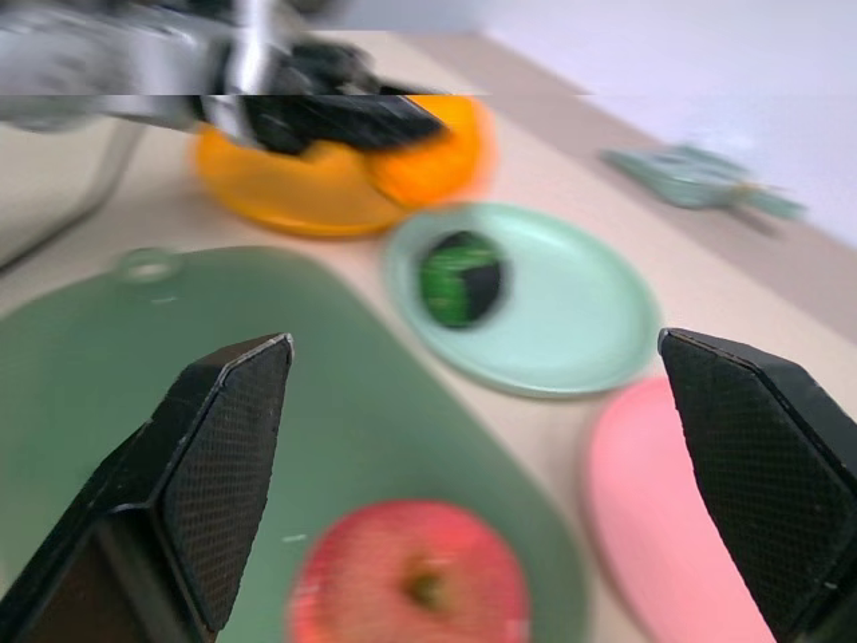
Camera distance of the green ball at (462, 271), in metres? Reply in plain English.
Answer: Measured from the camera, the green ball at (462, 271) is 0.320 metres away.
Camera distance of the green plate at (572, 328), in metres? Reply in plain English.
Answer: Measured from the camera, the green plate at (572, 328) is 0.365 metres away.
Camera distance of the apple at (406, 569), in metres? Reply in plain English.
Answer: Measured from the camera, the apple at (406, 569) is 0.167 metres away.
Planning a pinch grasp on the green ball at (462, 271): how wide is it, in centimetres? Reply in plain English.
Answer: Edge to edge, the green ball at (462, 271) spans 5.6 centimetres.
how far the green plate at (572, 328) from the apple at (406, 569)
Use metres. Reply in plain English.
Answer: The apple at (406, 569) lies at a distance from the green plate at (572, 328) of about 0.237 metres.
